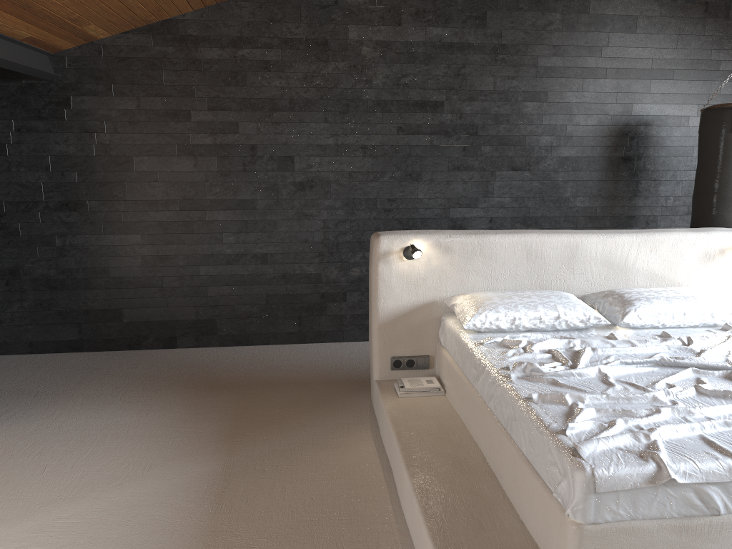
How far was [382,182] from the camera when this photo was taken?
17.0 feet

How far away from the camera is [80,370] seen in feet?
15.4

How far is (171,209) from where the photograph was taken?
4.99m

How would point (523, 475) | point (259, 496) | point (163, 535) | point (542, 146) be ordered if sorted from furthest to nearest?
point (542, 146)
point (259, 496)
point (163, 535)
point (523, 475)

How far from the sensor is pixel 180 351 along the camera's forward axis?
16.9ft

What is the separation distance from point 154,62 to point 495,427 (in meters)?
3.69

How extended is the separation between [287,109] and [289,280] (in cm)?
137

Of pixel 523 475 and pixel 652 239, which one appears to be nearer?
pixel 523 475

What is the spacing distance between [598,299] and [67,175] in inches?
154

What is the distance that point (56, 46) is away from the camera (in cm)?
451

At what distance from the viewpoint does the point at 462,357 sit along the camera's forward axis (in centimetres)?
342

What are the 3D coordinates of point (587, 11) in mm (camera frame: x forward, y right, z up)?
(5135, 1792, 2117)

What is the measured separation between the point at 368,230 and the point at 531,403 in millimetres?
2913

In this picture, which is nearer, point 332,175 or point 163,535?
point 163,535

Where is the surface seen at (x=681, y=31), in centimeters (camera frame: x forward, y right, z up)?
(527, 263, 201)

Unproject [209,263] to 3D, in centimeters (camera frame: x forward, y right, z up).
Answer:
(511, -127, 8)

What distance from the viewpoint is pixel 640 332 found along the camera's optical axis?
3.51 metres

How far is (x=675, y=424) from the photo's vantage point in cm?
226

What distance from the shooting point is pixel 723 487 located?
2.08 meters

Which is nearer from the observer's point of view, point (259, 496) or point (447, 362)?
point (259, 496)

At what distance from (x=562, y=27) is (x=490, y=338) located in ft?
10.3

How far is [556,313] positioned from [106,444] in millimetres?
2606

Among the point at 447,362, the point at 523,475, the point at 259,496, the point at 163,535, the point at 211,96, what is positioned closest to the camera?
the point at 523,475
